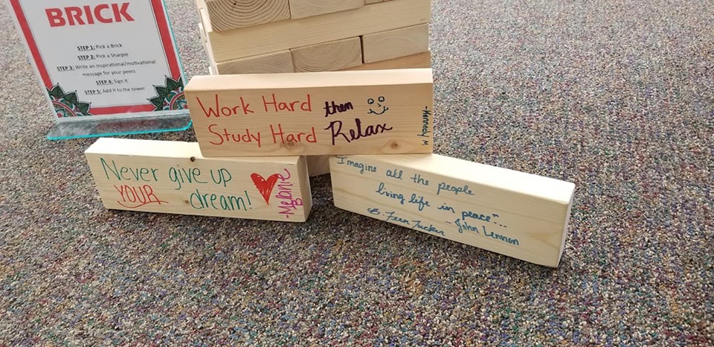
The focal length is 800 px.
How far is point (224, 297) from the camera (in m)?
0.827
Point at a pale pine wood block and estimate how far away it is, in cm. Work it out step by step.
Location: (312, 113)
Endpoints: (191, 115), (432, 111)
Size in the image = √((432 − 191)² + (115 − 111)²) = 241 px
Real size ≈ 26.2 cm
Depth = focal length × real size ÷ size in the image = 800 × 26.2 ÷ 241 = 87.0 cm
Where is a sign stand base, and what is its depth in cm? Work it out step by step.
Location: (118, 126)
Endpoints: (47, 135), (190, 121)
Size in the image = √((190 − 47)² + (135 − 121)²) = 144 px
Real size ≈ 20.1 cm
Depth = focal length × real size ÷ size in the image = 800 × 20.1 ÷ 144 = 111.7 cm
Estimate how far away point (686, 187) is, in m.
0.925
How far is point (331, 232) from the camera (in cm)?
89.8
